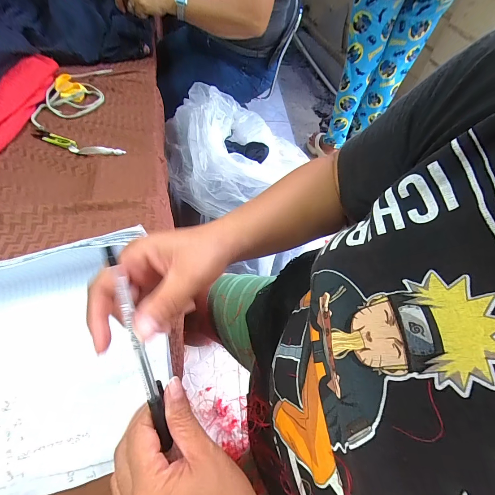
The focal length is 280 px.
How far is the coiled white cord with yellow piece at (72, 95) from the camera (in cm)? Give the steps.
Opposite edges: (33, 124), (112, 70)
Actual size across the line of sight ≈ 21.1 cm
Size in pixels = sqrt((112 - 33)^2 + (124 - 70)^2) = 96 px
Depth = focal length * actual size / size in pixels = 280 * 21.1 / 96 = 61.5 cm
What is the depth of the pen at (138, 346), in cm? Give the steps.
Opposite edges: (111, 245), (170, 449)
Actual size across the line of sight ≈ 14.6 cm
Size in pixels = sqrt((170 - 111)^2 + (449 - 245)^2) = 212 px
Depth = focal length * actual size / size in pixels = 280 * 14.6 / 212 = 19.3 cm
